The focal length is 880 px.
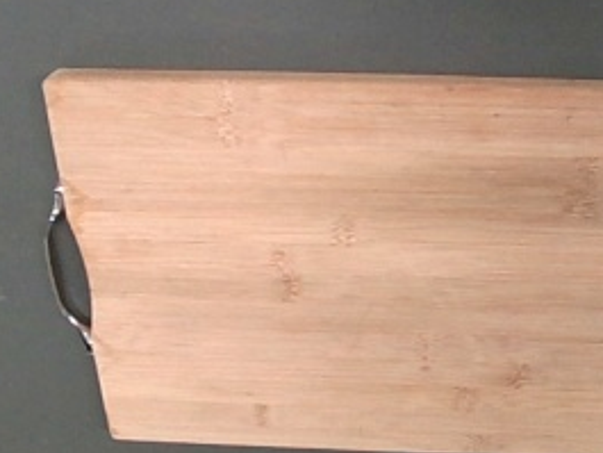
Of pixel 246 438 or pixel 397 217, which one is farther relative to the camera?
pixel 246 438

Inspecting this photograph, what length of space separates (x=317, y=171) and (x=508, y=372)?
0.541 feet

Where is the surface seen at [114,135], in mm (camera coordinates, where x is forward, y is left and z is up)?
(461, 94, 46)

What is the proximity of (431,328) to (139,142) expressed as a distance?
18.8 centimetres

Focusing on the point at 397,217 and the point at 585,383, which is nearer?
the point at 397,217

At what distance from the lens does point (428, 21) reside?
424 millimetres

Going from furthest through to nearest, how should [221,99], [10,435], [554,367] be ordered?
[10,435]
[554,367]
[221,99]

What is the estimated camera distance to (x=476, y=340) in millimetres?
494

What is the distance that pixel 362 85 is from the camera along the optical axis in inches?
16.99

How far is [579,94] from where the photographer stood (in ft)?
1.373

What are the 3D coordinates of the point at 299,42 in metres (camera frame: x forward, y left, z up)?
(0.438, 0.000, 0.091)

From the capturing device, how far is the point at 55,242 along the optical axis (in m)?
0.510

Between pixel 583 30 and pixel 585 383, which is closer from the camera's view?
pixel 583 30

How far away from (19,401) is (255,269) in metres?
0.196

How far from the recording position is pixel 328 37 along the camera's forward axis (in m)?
0.435

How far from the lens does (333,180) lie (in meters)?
0.457

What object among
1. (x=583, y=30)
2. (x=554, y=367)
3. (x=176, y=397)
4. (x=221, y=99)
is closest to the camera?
(x=583, y=30)

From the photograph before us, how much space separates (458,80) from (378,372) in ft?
0.592

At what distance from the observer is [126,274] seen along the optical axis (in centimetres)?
50.2

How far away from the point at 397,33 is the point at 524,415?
0.793 ft

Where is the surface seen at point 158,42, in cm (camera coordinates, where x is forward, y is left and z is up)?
(44.7, 7.0, 9.1)

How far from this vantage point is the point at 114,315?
20.39 inches

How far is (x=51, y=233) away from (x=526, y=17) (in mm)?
284
